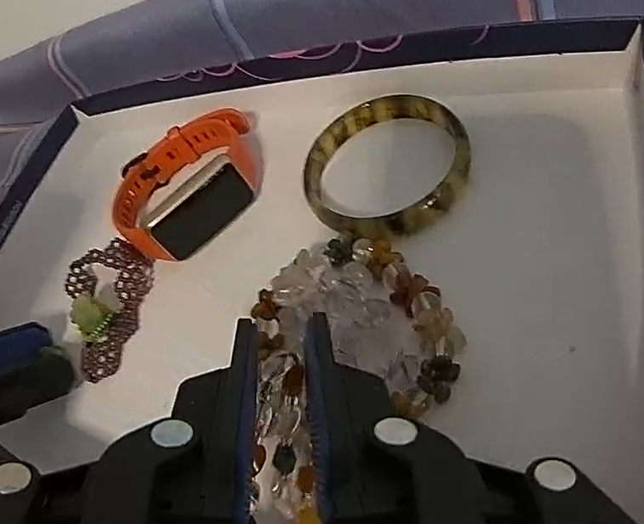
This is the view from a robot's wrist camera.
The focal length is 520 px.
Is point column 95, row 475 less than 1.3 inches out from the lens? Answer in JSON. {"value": false}
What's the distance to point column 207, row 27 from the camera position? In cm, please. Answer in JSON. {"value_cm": 27.5}
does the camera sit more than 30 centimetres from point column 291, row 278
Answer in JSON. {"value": false}
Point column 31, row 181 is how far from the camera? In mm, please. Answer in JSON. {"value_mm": 258}
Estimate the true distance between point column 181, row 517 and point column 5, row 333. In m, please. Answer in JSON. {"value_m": 0.167}
